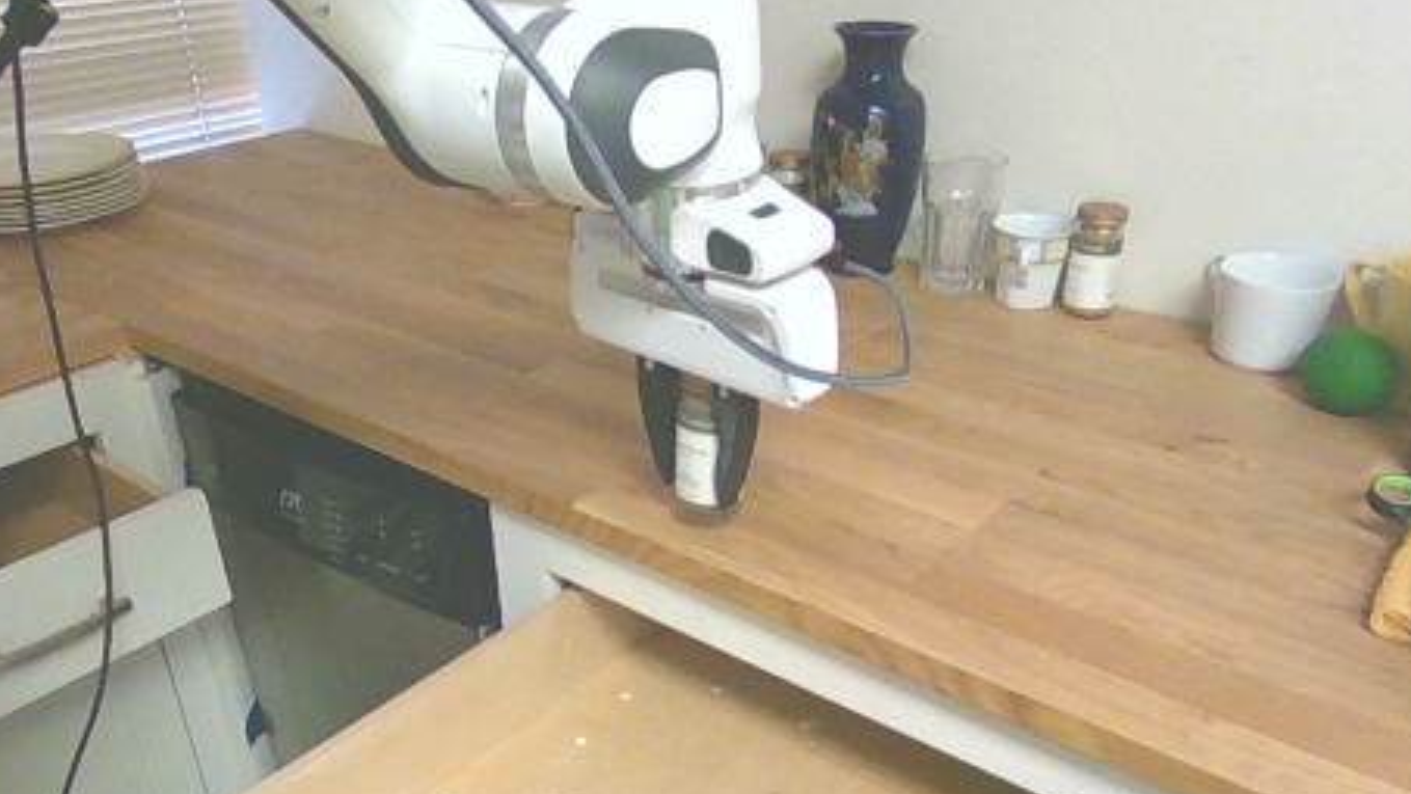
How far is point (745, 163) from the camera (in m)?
0.689
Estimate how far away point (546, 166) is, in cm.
60.8
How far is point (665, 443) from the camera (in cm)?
83.0
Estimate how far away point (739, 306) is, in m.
0.718
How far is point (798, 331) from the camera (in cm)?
68.9
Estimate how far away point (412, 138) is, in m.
0.652
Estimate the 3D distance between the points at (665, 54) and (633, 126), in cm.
3.8
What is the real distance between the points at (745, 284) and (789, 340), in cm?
4.0
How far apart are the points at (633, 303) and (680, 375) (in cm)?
6.0
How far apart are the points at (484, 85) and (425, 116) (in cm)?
4.5
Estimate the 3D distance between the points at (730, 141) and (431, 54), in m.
0.168
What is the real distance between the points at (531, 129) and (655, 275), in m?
0.154
